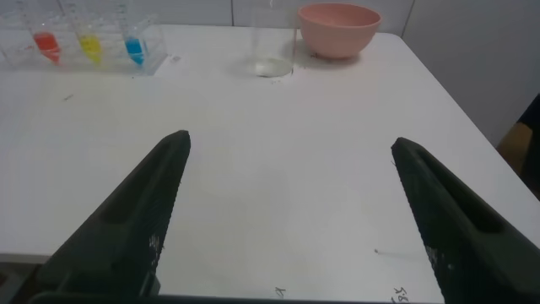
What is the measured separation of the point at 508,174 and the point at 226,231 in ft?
1.06

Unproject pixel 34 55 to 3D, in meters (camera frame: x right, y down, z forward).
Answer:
(-0.433, -0.184, 0.502)

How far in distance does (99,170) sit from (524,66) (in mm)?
906

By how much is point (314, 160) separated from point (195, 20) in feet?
1.67

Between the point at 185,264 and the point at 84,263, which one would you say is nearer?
the point at 84,263

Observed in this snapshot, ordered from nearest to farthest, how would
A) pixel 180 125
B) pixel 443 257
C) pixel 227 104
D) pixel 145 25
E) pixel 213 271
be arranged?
pixel 443 257 → pixel 213 271 → pixel 180 125 → pixel 227 104 → pixel 145 25

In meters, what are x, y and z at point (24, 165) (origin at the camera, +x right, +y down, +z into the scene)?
(-0.266, 0.012, 0.296)

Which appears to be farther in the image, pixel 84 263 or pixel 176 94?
pixel 176 94

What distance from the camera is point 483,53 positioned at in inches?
25.48

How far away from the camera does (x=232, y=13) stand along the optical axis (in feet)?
2.05

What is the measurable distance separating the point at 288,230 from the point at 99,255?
0.20m

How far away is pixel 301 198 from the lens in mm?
275

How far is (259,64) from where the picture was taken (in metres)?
0.46

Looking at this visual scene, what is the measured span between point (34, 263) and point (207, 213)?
144mm

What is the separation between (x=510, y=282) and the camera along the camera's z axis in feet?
0.20

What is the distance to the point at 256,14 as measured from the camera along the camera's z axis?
40.8 centimetres

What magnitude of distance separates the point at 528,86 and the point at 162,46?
2.856ft

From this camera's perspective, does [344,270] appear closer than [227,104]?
Yes

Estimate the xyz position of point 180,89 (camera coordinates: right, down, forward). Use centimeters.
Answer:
(-13.6, -10.3, 42.6)

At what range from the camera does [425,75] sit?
0.48m

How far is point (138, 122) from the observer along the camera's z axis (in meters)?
0.36

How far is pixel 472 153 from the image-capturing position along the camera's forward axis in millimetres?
334

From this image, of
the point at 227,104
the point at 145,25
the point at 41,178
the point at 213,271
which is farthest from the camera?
the point at 145,25
